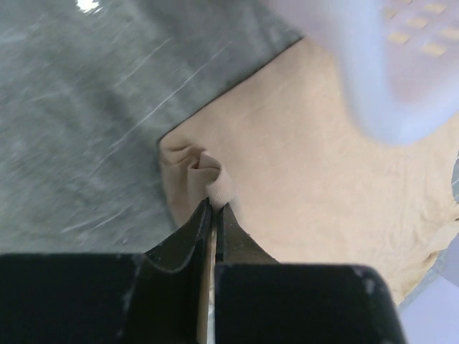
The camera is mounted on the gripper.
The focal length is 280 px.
Q: To line up with the white basket near 394,48, does the gripper go right or left? Return JSON.
A: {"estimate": "right"}
Q: State whether the tan cloth near 328,195 appears to the left or right of the gripper in the photo. Return JSON.
A: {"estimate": "right"}
Q: quick one: in the image, would the tan cloth near 328,195 go down or up to get to the white basket near 394,48? Return JSON.
A: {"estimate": "up"}
